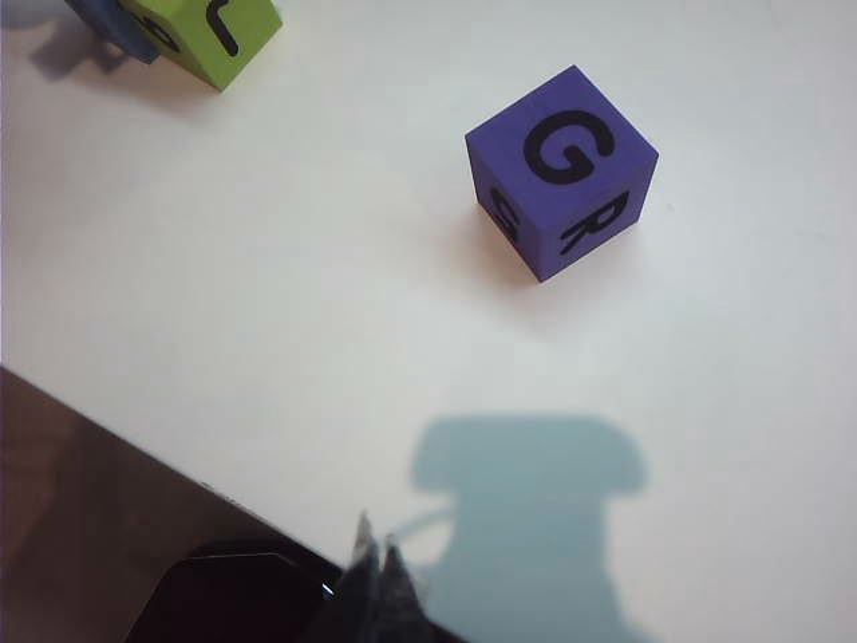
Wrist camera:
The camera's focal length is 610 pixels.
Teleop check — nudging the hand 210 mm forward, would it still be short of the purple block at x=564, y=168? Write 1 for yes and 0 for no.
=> 0
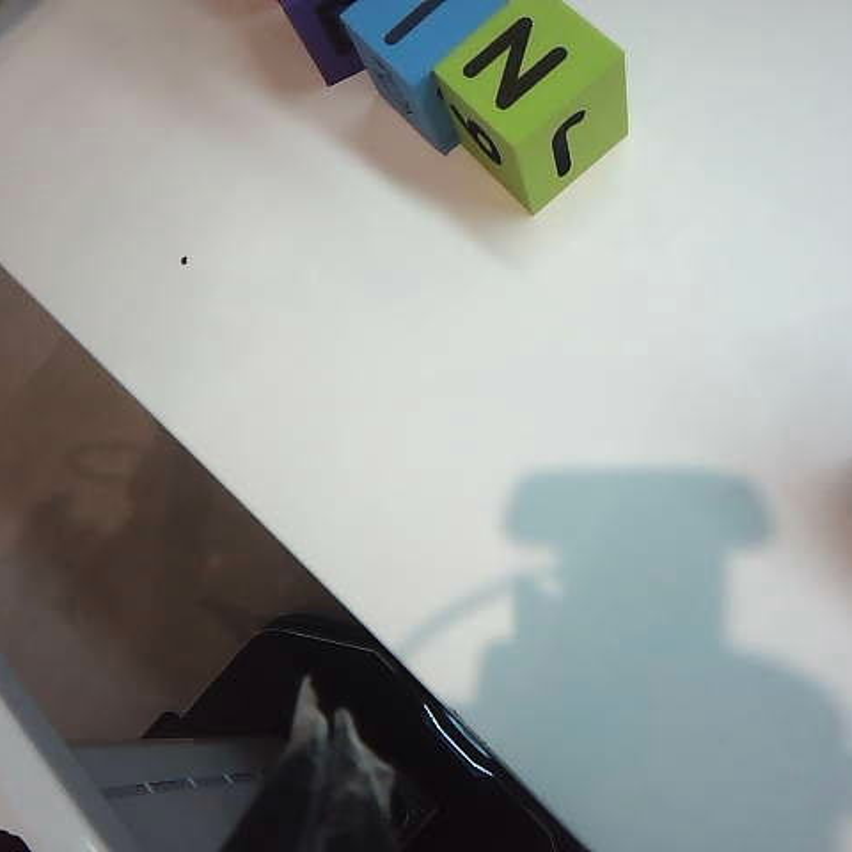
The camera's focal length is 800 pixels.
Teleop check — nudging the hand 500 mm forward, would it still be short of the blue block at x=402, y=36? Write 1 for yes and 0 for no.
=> 0
